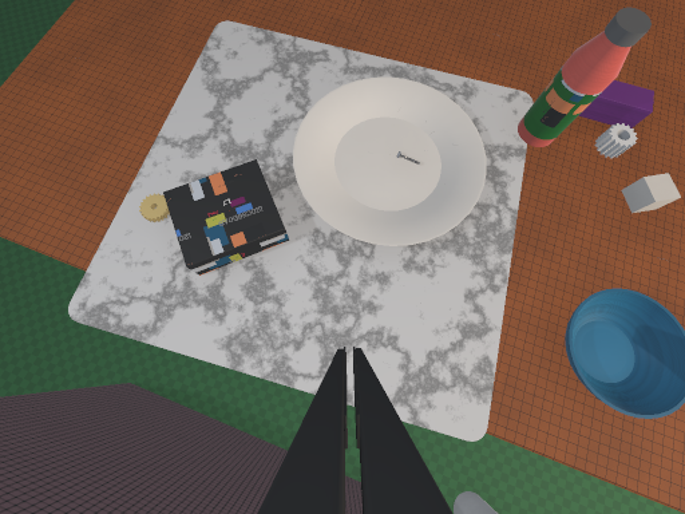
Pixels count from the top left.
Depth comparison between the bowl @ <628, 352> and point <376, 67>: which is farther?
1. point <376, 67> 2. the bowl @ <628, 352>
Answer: 1.
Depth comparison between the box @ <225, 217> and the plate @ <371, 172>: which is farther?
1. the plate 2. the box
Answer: 1.
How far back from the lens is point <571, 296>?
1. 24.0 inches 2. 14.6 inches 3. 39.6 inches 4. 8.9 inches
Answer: 2.
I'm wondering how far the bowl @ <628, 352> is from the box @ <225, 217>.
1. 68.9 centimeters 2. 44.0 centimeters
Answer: 2.
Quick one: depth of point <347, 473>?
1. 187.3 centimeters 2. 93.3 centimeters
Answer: 2.
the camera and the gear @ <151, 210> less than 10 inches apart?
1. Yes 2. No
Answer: 2.
